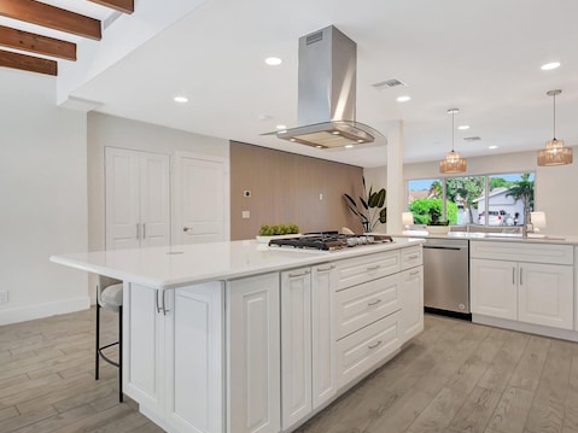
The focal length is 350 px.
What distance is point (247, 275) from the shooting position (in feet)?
4.89

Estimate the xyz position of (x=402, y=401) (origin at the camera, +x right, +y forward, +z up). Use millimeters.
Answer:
(690, 2081, -1122)

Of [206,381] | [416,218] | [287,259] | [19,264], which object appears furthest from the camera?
[416,218]

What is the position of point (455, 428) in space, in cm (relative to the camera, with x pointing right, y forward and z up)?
(88, 181, -113)

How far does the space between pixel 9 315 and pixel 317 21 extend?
13.2ft

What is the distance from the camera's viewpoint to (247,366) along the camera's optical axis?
1510 mm

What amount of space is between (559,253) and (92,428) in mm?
3732

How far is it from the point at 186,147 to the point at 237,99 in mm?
1762

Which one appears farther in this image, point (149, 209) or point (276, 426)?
point (149, 209)

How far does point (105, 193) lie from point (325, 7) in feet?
11.4

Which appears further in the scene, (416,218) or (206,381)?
(416,218)

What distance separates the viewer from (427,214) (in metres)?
8.35

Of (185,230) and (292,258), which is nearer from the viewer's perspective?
(292,258)

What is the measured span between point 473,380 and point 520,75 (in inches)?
101

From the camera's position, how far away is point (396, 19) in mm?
2170

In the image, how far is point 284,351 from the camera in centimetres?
167

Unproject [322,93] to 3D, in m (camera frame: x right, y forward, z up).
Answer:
(0.23, 2.35, 0.82)

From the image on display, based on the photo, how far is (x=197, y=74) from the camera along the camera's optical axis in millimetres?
3047

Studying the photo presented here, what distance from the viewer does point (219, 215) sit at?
5607mm

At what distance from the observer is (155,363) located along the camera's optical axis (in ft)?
5.89

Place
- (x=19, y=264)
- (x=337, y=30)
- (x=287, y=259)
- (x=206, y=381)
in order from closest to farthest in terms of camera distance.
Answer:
(x=206, y=381) < (x=287, y=259) < (x=337, y=30) < (x=19, y=264)

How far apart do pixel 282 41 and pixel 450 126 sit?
3313 millimetres

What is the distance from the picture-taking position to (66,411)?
6.64ft
